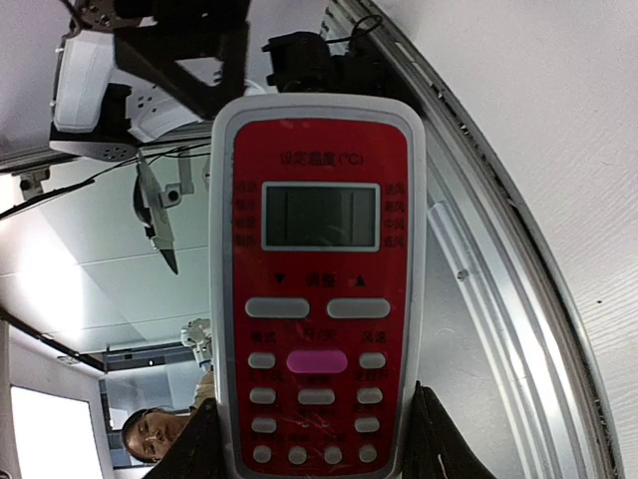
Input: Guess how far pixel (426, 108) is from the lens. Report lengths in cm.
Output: 35.6 cm
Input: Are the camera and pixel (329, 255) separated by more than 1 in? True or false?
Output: True
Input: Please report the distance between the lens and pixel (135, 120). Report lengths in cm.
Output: 36.4 cm
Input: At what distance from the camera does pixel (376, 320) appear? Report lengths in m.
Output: 0.079 m
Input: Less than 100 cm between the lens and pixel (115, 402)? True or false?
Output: False
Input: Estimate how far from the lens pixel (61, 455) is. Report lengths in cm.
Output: 224.9 cm
